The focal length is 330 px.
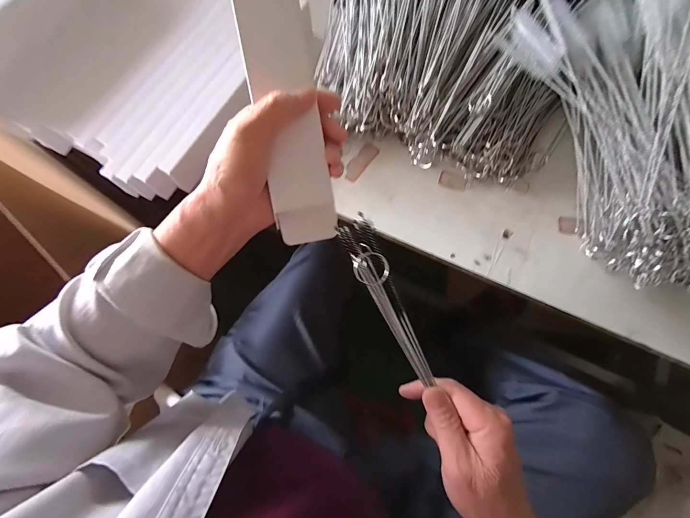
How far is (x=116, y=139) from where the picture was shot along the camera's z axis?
404 mm

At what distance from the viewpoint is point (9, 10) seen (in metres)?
0.405

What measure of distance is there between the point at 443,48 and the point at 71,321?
0.473m

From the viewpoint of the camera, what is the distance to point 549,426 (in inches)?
16.80

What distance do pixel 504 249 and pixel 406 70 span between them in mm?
253

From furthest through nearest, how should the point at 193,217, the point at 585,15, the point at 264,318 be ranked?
the point at 264,318
the point at 585,15
the point at 193,217

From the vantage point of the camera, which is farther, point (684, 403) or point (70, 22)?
point (684, 403)

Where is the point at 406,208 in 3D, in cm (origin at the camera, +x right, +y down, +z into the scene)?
(8.1, -6.7, 42.7)

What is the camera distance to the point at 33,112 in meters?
0.487

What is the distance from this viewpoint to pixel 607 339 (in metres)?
0.919

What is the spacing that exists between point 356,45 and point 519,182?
0.275m

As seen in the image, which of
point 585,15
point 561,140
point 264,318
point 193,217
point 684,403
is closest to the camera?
point 193,217

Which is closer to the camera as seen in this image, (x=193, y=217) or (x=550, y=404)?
(x=193, y=217)

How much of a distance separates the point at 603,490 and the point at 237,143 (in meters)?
0.506

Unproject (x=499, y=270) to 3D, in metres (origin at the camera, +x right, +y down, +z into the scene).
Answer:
(0.188, 0.014, 0.398)

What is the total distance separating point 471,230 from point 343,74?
257mm

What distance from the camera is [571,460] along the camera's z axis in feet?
1.276

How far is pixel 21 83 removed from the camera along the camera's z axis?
18.03 inches

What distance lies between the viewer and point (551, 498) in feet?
1.286

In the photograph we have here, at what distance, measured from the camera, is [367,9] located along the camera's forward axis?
1.367 feet

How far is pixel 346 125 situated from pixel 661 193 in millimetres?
343

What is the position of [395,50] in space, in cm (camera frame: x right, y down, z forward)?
(6.3, -25.8, 40.1)
